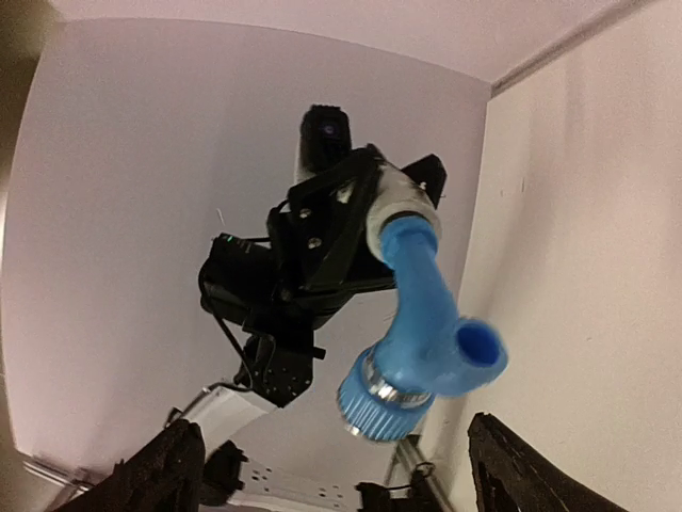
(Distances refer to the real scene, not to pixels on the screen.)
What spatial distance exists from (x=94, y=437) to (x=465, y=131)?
1.019 meters

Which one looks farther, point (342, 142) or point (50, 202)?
point (50, 202)

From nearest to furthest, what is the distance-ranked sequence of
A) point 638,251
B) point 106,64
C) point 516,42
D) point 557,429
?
point 638,251
point 557,429
point 516,42
point 106,64

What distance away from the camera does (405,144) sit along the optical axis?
25.42 inches

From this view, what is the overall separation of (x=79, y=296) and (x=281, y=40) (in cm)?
63.2

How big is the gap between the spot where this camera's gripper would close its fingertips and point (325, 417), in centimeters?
63.8

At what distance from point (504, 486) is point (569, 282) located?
0.370 metres

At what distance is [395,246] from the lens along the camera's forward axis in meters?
0.164

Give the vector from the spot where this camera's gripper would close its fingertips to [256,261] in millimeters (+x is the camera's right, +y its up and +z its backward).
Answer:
(-65, 47, -202)

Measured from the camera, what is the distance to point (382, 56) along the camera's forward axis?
629mm

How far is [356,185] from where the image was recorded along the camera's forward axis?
0.182m

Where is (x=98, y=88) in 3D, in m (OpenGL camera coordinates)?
(-0.465, 0.334, -0.574)

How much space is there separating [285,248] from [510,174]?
45.5 centimetres

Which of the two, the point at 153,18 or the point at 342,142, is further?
the point at 153,18

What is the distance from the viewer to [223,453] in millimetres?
439

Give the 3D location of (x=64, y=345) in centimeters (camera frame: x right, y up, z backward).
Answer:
(-55.7, -18.3, -60.6)

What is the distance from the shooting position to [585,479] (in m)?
0.258

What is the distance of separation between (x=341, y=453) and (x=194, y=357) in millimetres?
355

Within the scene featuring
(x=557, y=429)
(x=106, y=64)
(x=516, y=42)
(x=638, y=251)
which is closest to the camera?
(x=638, y=251)

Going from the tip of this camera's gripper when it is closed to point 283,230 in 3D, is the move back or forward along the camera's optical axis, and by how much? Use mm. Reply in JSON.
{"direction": "forward", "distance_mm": 144}

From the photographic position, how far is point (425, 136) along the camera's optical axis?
0.648 meters

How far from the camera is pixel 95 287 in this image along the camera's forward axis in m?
0.606

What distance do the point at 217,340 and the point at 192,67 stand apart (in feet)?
1.687

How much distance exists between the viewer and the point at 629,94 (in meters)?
0.282

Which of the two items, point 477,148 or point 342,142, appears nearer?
point 342,142

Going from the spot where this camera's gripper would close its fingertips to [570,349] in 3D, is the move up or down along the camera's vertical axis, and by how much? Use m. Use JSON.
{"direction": "down", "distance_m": 0.052}

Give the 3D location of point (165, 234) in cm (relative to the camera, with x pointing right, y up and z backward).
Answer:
(-30.1, 4.1, -61.5)
